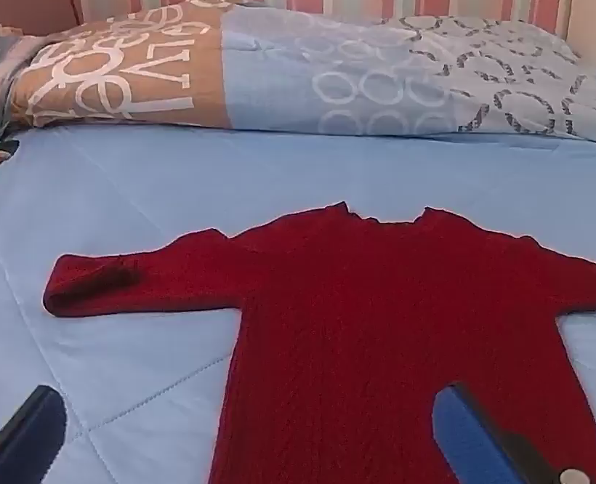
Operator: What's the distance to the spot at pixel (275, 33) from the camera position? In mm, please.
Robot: About 1016 mm
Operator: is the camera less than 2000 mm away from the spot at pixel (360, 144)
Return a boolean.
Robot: True
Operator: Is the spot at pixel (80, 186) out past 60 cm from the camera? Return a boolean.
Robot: True
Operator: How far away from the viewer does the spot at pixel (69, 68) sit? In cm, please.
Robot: About 91.5 cm
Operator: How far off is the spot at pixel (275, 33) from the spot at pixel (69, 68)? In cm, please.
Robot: About 51.2 cm
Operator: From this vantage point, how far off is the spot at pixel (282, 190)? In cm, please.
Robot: About 75.6 cm
